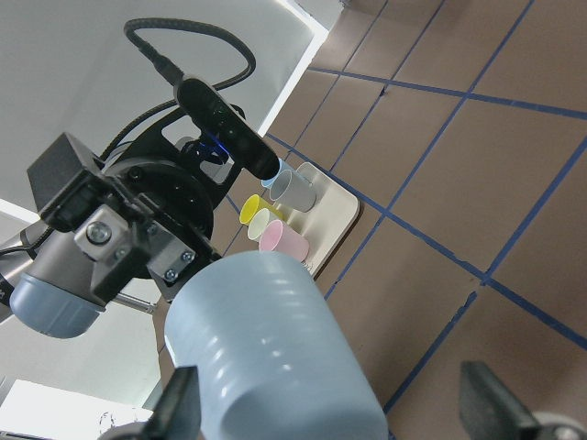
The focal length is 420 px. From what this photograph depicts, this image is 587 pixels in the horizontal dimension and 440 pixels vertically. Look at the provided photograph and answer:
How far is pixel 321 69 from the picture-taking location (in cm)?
124.1

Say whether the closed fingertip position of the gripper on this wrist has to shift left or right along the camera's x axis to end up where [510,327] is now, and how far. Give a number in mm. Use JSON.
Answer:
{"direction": "right", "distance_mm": 237}

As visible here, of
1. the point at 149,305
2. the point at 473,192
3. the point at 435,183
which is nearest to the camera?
the point at 473,192

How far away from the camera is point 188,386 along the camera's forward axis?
0.132 metres

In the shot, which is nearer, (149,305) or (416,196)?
(416,196)

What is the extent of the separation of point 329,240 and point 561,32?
0.506 metres

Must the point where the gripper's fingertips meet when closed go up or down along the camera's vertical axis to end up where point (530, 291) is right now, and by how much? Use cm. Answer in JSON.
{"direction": "down", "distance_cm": 2.7}

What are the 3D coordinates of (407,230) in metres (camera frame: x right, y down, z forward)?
(0.178, 0.022, 0.691)

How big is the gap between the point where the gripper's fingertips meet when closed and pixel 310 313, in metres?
0.031

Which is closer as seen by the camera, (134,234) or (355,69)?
(134,234)

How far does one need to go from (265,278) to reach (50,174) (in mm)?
130

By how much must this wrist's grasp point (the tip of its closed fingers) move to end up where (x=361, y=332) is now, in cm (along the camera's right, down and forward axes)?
(8.9, 12.3, 51.4)

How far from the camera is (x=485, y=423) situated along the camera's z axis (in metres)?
0.125

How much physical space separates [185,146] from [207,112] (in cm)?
4.1

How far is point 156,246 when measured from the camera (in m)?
0.219

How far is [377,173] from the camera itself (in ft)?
2.682

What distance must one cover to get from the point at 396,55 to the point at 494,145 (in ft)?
1.364

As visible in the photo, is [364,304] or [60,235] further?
[364,304]

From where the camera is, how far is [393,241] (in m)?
0.707

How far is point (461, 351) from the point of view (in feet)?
1.733

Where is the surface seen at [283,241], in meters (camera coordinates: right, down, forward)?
(-0.029, 0.048, 0.838)

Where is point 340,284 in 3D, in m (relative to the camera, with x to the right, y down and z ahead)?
(0.075, 0.121, 0.761)

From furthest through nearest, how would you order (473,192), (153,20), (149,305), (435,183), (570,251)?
(149,305), (435,183), (473,192), (570,251), (153,20)

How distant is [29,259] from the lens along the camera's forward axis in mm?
397

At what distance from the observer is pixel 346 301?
73.1cm

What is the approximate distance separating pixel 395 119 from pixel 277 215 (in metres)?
0.344

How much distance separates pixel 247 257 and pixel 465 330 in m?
0.427
